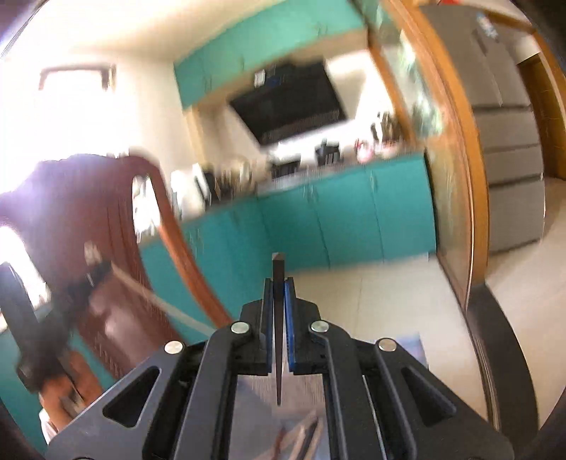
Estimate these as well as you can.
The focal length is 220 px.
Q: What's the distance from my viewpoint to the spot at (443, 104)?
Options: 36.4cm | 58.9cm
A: 58.9cm
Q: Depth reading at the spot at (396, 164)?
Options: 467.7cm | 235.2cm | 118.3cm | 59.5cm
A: 118.3cm
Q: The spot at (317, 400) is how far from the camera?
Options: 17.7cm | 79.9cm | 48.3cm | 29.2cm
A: 29.2cm
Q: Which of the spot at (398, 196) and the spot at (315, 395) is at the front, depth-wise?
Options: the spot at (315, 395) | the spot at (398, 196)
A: the spot at (315, 395)
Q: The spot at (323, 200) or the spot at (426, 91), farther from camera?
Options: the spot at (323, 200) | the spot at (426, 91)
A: the spot at (323, 200)
